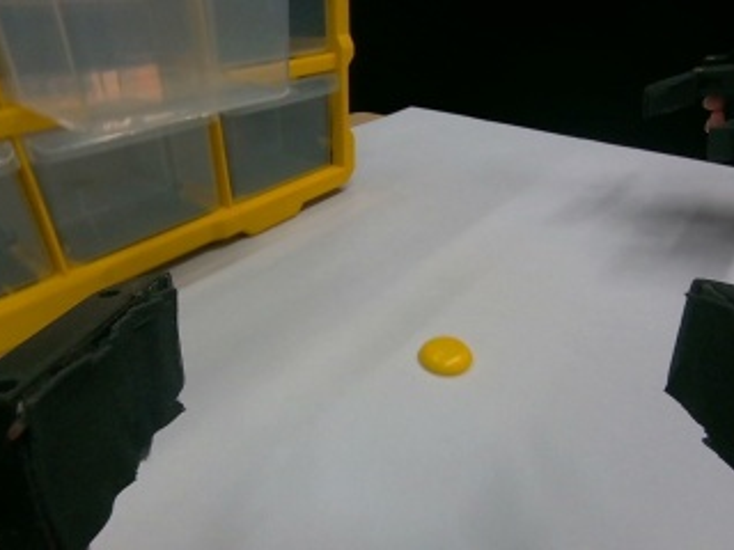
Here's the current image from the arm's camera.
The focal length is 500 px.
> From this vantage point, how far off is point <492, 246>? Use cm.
~38 centimetres
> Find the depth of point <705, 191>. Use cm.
~47 centimetres
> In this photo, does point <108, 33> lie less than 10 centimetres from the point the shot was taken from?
no
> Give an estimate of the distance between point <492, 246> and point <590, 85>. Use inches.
~16 inches
